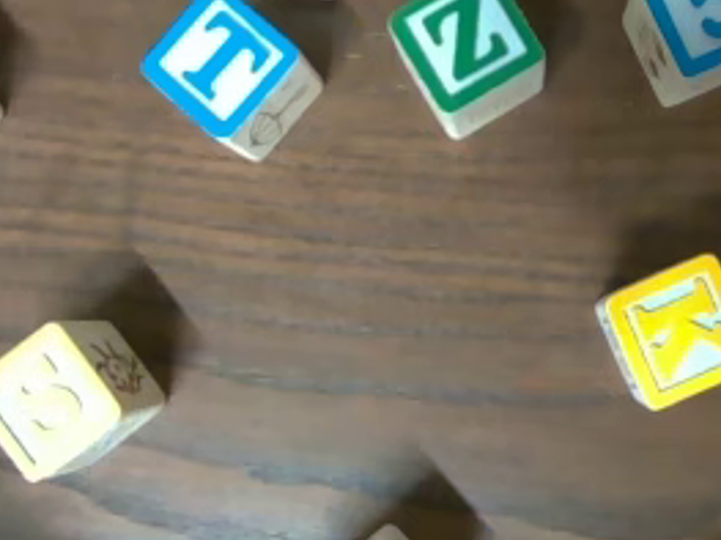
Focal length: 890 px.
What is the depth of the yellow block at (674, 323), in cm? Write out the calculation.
Real span: about 3.0 cm
Opposite edges: (654, 278), (704, 390)
Span in the image = sqrt((704 - 654)^2 + (390 - 278)^2) = 123 px
Distance from the camera = focal length * real span / span in the image = 890 * 3.0 / 123 = 21.7 cm
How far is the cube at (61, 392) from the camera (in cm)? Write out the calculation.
Real span: about 3.4 cm
Opposite edges: (23, 341), (105, 450)
Span in the image = sqrt((105 - 23)^2 + (450 - 341)^2) = 136 px
Distance from the camera = focal length * real span / span in the image = 890 * 3.4 / 136 = 22.2 cm
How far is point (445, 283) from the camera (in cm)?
25.0
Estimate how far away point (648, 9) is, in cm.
22.1
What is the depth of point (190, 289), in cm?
25.1
